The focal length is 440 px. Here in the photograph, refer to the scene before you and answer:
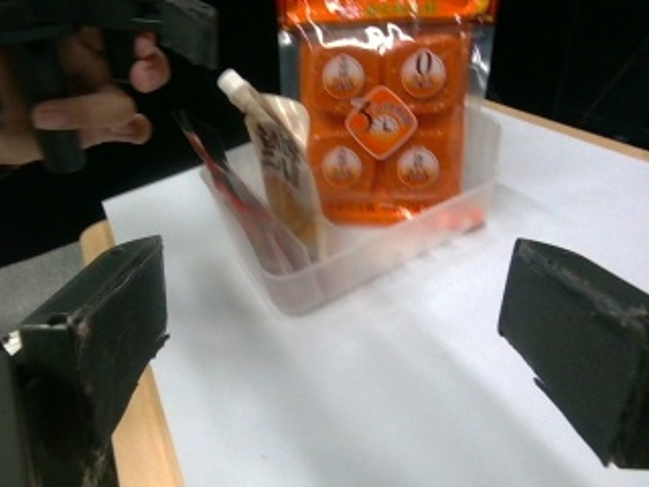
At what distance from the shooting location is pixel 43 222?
135.4cm

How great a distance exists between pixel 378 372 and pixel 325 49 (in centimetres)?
27.4

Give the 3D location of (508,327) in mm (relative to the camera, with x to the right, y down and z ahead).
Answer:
(37, 17, 92)

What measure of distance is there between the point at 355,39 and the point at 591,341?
14.43 inches

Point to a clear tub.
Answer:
[388,238]

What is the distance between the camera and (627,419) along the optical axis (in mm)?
66

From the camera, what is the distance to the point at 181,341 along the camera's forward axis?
349mm

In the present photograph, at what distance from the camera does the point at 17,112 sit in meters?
0.24

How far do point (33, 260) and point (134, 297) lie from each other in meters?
1.89

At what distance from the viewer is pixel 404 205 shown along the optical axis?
0.42 m

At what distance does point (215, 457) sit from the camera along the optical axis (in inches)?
10.66

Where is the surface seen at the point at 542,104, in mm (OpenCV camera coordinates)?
(736, -473, 1553)

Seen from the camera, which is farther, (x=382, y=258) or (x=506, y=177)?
(x=506, y=177)

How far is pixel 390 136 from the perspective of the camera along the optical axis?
399 mm

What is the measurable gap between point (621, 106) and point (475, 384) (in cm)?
151.0

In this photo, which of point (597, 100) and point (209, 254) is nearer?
point (209, 254)

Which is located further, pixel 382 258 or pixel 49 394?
pixel 382 258

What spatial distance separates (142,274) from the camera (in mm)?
78
